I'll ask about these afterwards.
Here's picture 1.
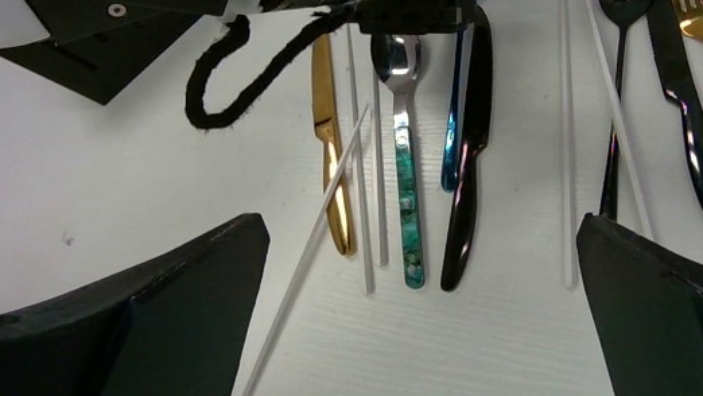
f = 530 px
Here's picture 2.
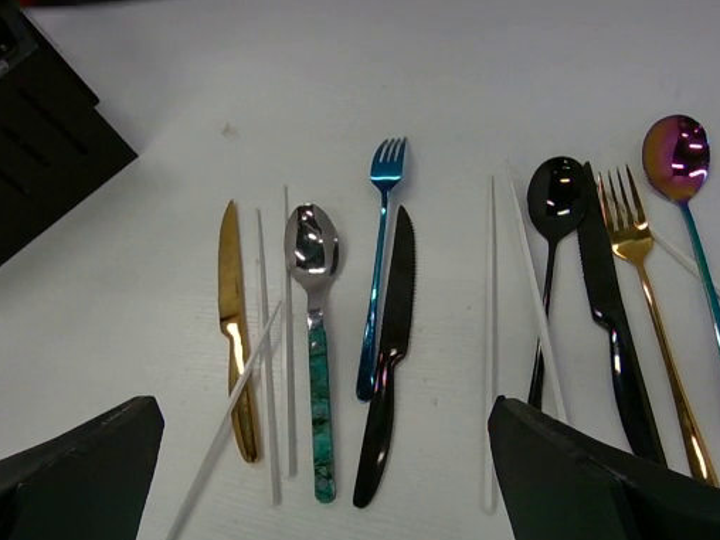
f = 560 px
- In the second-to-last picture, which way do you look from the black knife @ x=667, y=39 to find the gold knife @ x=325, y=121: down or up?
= down
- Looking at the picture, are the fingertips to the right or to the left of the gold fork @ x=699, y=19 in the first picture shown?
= left
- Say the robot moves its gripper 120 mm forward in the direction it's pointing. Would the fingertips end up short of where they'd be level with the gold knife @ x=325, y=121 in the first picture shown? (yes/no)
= yes
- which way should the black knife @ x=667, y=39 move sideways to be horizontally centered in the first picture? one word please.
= left
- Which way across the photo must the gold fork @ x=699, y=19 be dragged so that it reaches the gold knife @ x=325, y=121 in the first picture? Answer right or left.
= left
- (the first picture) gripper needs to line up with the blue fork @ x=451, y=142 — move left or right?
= right
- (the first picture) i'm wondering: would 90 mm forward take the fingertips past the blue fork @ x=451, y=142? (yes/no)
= no
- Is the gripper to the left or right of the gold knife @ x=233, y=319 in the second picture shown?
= right
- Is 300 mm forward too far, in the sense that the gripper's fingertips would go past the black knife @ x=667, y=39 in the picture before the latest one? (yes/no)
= yes
